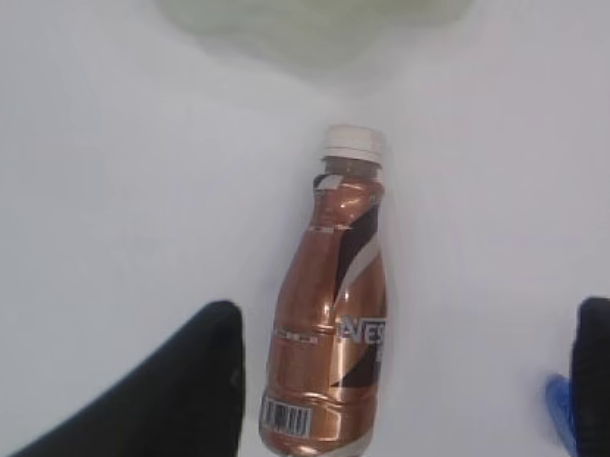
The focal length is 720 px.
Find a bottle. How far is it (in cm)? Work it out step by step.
Location: (327, 343)
Edges: (283, 286), (386, 301)
Apparent size = sqrt((386 - 283)^2 + (301 - 286)^2) = 104 px
Real size: about 5.2 cm
Depth = focal length * real size / apparent size = 720 * 5.2 / 104 = 36.0 cm
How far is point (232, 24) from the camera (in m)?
0.412
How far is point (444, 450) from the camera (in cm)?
40.3
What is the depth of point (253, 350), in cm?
39.8
